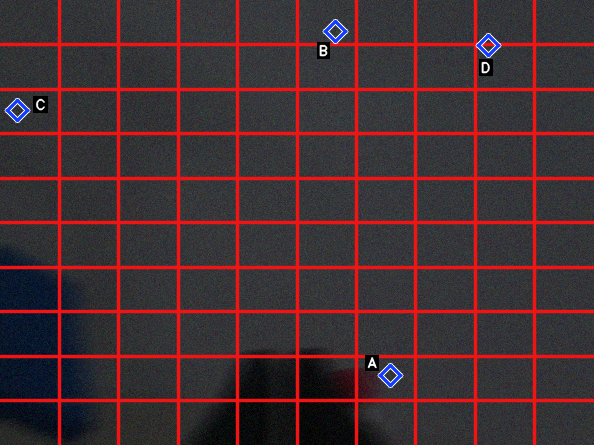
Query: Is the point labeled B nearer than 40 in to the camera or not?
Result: Yes.
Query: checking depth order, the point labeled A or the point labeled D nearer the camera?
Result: The point labeled D.
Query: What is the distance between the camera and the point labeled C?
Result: 31.0 in.
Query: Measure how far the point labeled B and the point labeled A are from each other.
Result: 17.0 in.
